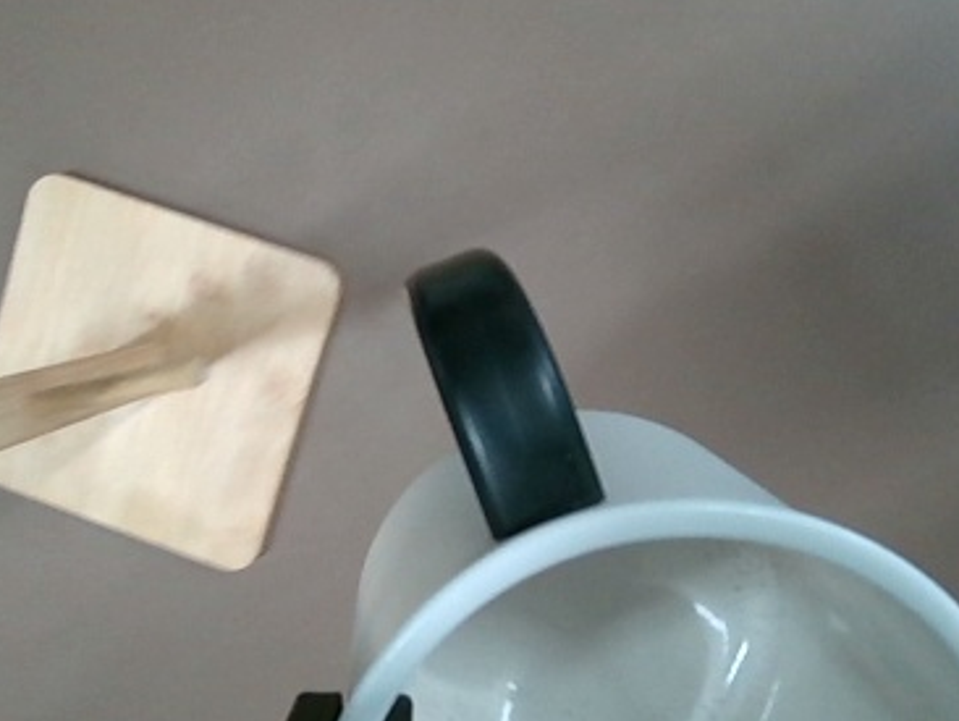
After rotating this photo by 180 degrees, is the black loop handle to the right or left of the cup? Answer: Right.
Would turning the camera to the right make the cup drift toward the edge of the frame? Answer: No.
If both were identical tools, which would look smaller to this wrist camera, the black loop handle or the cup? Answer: The cup.
